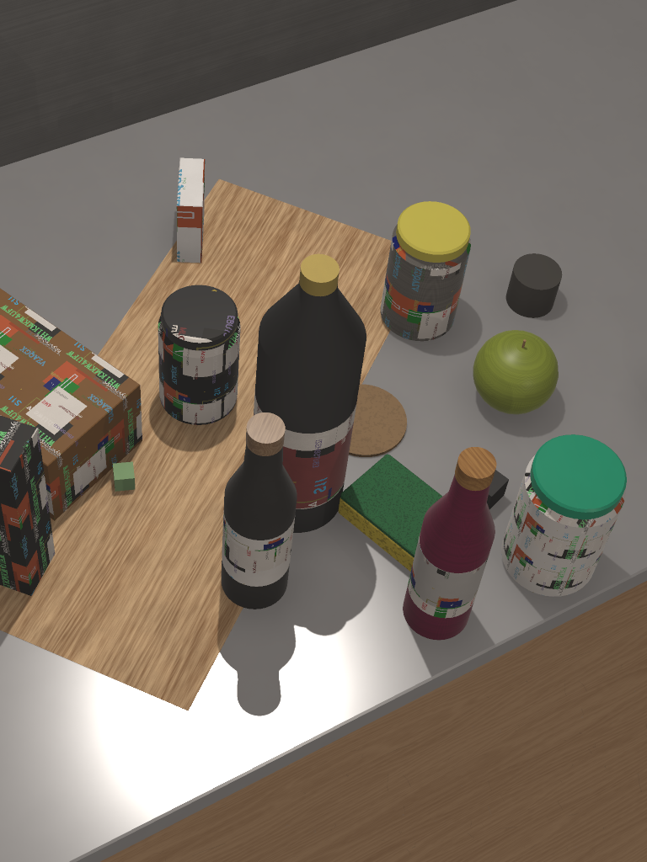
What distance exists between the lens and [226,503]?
1.20 m

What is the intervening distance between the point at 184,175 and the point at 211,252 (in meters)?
0.09

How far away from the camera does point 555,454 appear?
125.3 centimetres

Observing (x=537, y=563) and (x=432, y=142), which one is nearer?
(x=537, y=563)

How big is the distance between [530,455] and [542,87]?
0.55 meters

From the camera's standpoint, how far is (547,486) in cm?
123.2

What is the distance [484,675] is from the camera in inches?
88.55

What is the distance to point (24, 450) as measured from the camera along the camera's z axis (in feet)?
3.78

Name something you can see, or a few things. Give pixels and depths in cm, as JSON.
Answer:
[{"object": "bottle", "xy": [259, 518], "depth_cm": 118.7}]

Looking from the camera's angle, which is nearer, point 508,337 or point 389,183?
point 508,337

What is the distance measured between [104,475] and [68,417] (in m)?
0.09

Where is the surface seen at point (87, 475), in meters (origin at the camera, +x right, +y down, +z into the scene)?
(-0.217, 0.041, 1.343)

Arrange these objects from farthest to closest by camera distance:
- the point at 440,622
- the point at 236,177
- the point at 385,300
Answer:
the point at 236,177 > the point at 385,300 > the point at 440,622

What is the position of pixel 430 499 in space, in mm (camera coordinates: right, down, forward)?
(98, 63, 1349)

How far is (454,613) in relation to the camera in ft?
4.14

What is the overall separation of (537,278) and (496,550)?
0.31 m

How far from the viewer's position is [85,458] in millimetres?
1321

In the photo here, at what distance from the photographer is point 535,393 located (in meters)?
1.41
